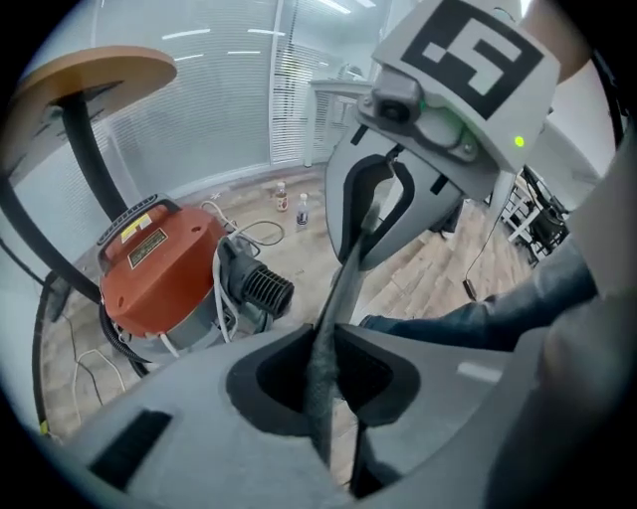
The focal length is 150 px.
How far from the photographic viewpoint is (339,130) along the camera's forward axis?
1.276 meters

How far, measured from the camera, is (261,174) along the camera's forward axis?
115.6 cm

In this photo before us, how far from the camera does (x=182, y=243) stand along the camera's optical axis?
13.5 cm

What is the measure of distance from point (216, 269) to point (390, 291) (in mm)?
660

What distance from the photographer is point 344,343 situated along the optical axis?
3.24 inches

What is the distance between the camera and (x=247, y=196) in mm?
944

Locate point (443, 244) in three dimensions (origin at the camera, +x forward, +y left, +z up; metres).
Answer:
(0.891, -0.896, 0.056)

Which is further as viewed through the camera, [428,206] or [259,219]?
[259,219]

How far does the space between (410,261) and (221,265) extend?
0.853 metres

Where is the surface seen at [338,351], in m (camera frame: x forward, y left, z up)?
(0.087, -0.014, -0.065)

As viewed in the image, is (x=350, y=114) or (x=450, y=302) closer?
(x=450, y=302)

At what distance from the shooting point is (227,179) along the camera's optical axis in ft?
3.404

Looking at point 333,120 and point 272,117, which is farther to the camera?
point 333,120

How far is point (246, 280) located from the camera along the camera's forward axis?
0.175 m

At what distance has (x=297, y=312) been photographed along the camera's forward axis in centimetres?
53.2

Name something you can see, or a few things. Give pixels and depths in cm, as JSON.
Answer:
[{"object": "grey bag", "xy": [342, 282], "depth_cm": 12.1}]

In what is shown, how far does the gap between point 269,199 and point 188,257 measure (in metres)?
0.905

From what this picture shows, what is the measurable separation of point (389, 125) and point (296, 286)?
0.582m
